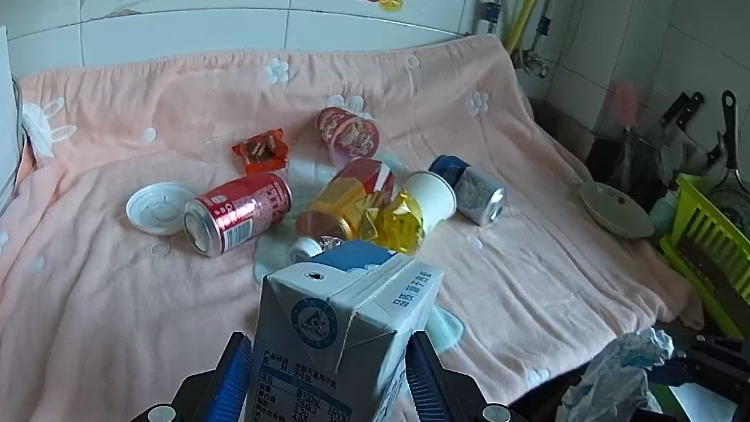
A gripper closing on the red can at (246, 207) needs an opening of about 2.5 in.
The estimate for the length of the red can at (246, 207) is 4.7 in.
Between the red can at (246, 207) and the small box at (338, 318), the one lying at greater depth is the red can.
